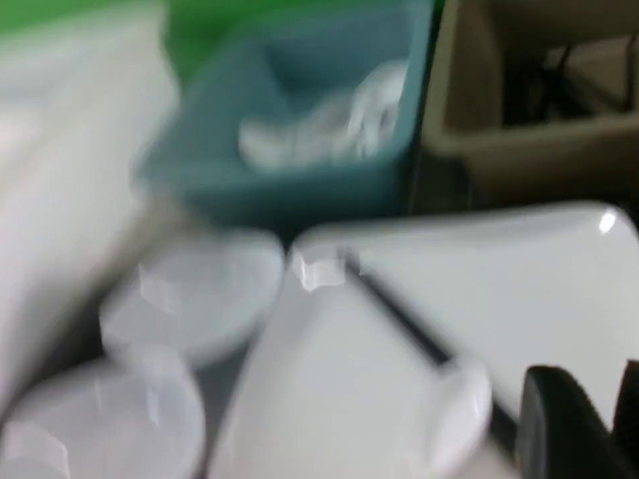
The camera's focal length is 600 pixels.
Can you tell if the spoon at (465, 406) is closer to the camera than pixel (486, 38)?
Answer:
yes
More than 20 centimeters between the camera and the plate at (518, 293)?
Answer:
yes
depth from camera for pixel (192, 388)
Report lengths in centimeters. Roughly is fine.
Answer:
about 37 centimeters
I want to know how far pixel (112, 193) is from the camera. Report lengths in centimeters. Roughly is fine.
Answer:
about 54 centimeters
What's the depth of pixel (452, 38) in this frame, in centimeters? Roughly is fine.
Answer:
about 43 centimeters
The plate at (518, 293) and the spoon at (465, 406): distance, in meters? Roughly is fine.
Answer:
about 0.08 meters
